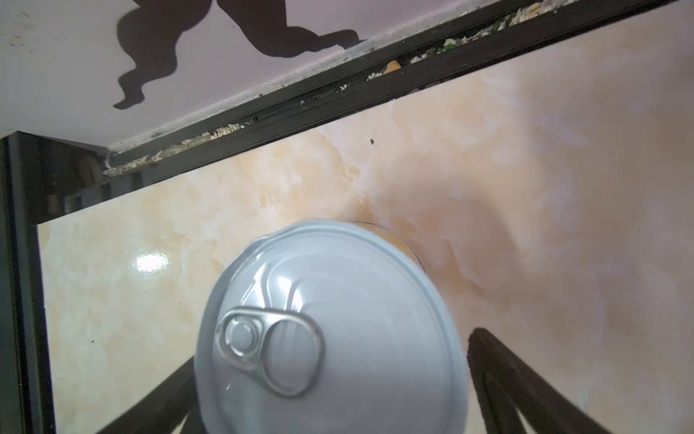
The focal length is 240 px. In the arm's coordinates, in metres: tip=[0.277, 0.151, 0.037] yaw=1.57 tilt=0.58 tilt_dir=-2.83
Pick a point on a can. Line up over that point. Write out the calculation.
Can: at (329, 348)
Spot straight below the gripper: (349, 347)
Gap right in the picture: about 0.001 m
Gap up in the picture: about 0.012 m
Picture right, in the arm's axes = (cos(yaw), sin(yaw)) = (cos(1.57), sin(1.57)) = (0.001, 1.000)
Picture up, in the arm's axes = (-sin(yaw), cos(yaw)) = (-1.000, 0.001)
Move = gap right * picture right + gap up * picture up = 0.001 * (0.001, 1.000) + 0.012 * (-1.000, 0.001) = (-0.012, 0.001) m
Goal = tip + move = (0.277, 0.151) + (-0.012, 0.001) = (0.265, 0.152) m
Length of the move = sqrt((-0.012)^2 + 0.001^2) = 0.012 m
Lined up already (within 0.02 m)? 0.012 < 0.02, so yes
